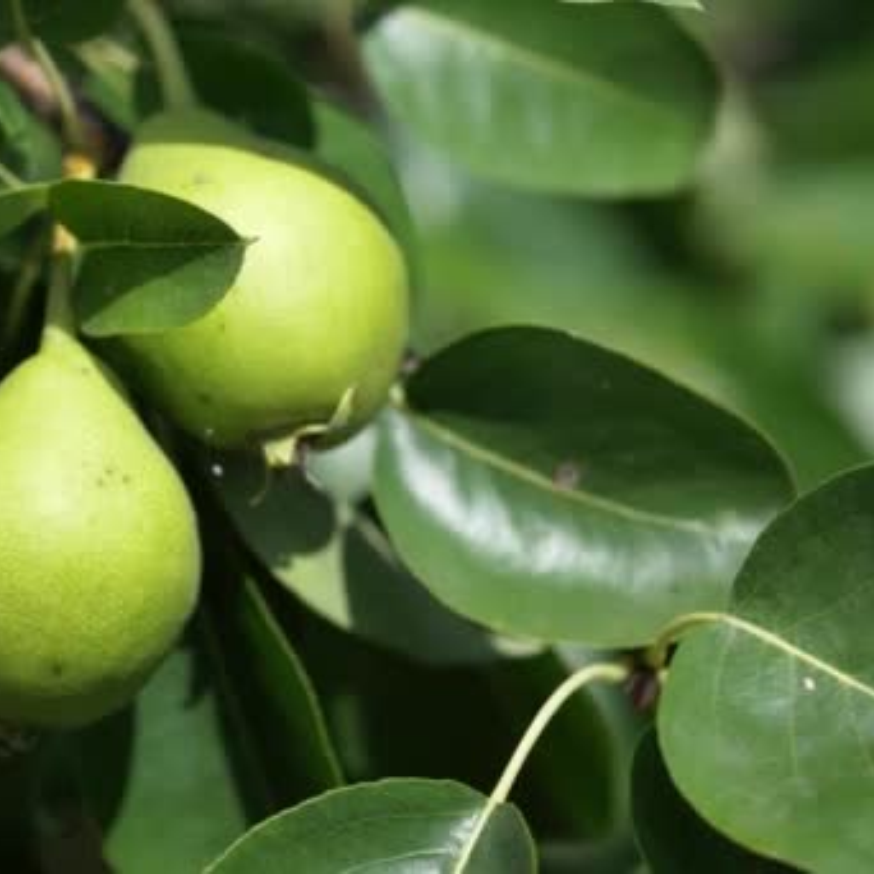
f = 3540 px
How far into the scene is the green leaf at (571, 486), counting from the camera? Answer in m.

0.572 meters

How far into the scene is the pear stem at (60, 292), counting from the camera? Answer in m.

0.550 meters

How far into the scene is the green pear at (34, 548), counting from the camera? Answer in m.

0.509 meters

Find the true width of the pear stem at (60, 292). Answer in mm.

3 millimeters

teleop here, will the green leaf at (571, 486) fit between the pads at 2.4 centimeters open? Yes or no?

no

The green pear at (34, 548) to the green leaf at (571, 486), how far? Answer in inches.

4.1 inches

